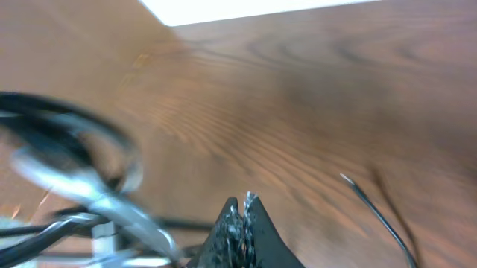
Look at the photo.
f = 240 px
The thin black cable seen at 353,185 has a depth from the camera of 274 mm.
